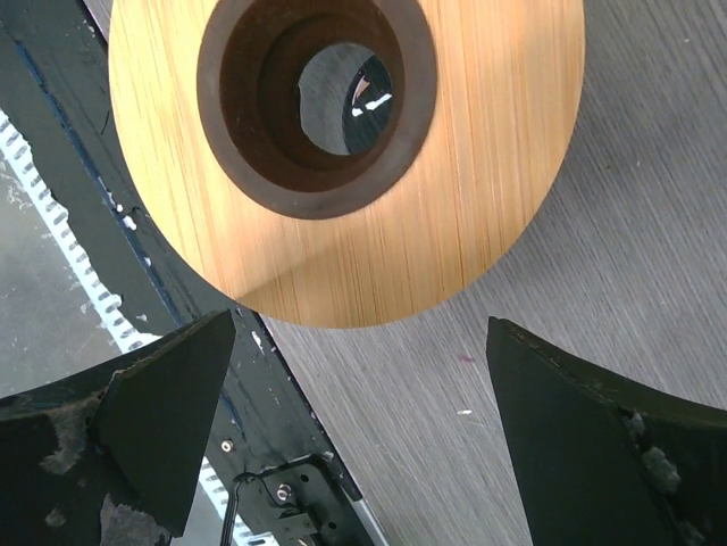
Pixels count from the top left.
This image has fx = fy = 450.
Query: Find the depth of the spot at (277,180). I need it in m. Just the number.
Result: 0.11
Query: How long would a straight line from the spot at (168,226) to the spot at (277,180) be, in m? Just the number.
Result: 0.04
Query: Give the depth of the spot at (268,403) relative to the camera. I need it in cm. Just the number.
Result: 31
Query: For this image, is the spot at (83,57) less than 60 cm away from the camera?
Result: Yes
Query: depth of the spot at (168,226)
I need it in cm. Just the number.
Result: 13
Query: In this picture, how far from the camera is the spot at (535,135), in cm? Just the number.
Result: 9
